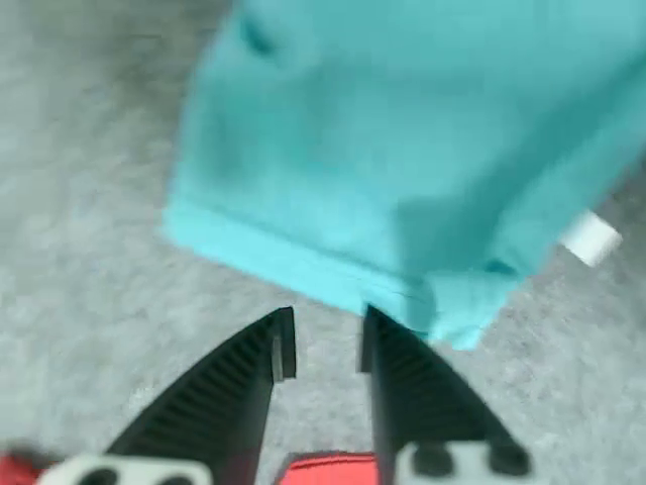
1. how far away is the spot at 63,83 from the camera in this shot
0.166 meters
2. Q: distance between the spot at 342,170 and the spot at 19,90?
0.122 meters
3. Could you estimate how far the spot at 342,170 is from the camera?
0.170 meters
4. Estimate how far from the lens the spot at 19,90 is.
0.167 meters
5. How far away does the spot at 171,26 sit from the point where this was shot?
0.157 meters
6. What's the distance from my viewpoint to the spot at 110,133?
0.172 meters
